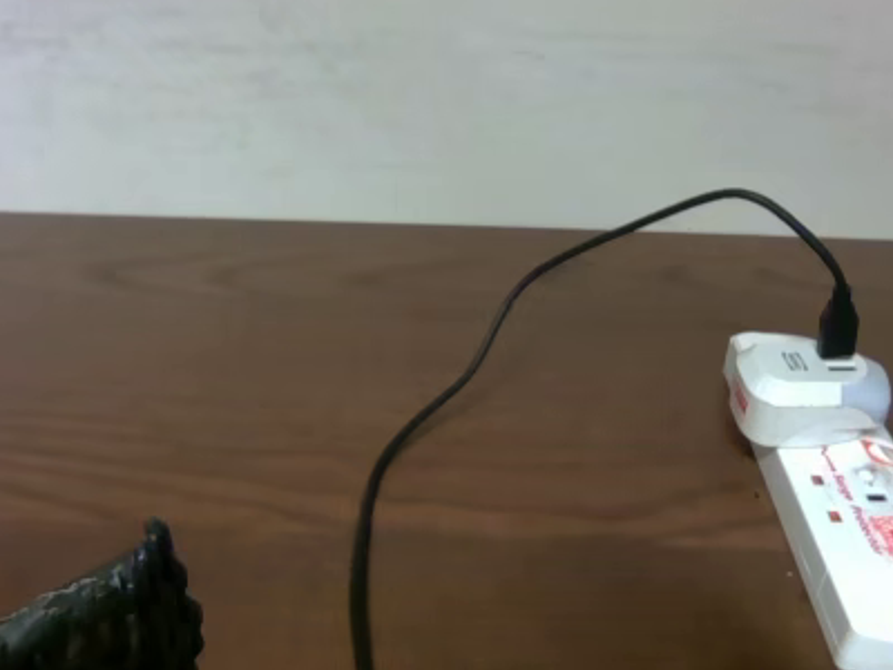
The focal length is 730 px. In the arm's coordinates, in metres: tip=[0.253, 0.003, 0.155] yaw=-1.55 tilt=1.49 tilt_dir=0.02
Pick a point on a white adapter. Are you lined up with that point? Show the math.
White adapter: at (809, 403)
Going straight down, the gripper lands: below the image
Gap right in the image ~ 0.124 m
Gap up in the image ~ 0.212 m
Image right, in the arm's axes = (cos(yaw), sin(yaw)) = (cos(-1.55), sin(-1.55)) = (0.021, -1.000)
Image up, in the arm's axes = (-sin(yaw), cos(yaw)) = (1.000, 0.021)
Move = gap right * image right + gap up * image up = 0.124 * (0.021, -1.000) + 0.212 * (1.000, 0.021) = (0.215, -0.120) m
New position = tip + move = (0.253, 0.003) + (0.215, -0.120) = (0.468, -0.117) m
Length of the move = sqrt(0.215**2 + (-0.120)**2) = 0.246 m
Lined up (within 0.02 m)? 0.246 >= 0.02, so no
